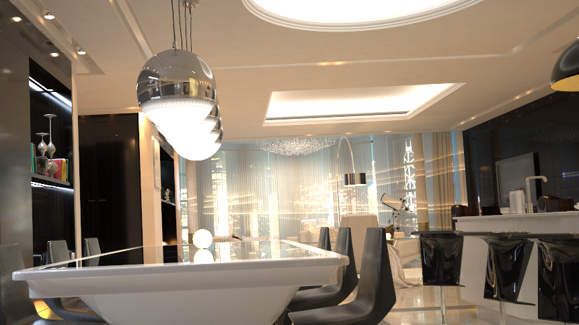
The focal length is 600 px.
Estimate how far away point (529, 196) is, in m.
4.944
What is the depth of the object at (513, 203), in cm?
521.2
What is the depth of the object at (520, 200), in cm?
510.6
